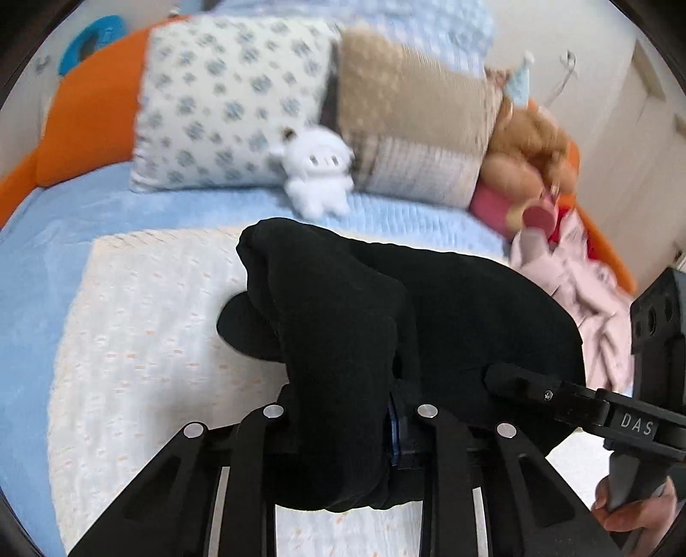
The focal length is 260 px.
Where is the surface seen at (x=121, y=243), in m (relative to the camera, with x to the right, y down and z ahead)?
(-0.379, -0.082, 0.319)

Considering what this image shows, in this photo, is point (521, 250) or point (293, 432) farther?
point (521, 250)

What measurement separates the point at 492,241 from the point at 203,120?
721mm

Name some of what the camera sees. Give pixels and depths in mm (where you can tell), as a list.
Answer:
- black garment (428, 316)
- orange bolster (85, 125)
- small white plush toy (317, 171): 431 mm
- white quilt (141, 342): 249 mm
- brown teddy bear (527, 141): 477 mm
- beige patchwork cushion (411, 129): 435 mm

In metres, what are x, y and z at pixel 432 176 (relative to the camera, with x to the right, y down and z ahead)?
(0.195, -0.255, 0.518)

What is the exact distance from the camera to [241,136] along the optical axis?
1.271 feet

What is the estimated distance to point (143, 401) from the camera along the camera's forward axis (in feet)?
0.696

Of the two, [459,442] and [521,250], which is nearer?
[459,442]

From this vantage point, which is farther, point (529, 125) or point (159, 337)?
point (529, 125)

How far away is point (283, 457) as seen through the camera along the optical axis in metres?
0.067

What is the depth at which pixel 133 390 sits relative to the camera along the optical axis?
0.213 m

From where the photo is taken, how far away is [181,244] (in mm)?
350

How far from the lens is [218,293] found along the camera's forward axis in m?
0.322

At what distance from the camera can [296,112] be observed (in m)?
0.400

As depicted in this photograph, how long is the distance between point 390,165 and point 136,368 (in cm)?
55.4

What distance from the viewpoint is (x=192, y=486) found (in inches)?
1.73

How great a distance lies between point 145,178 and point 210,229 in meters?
0.240
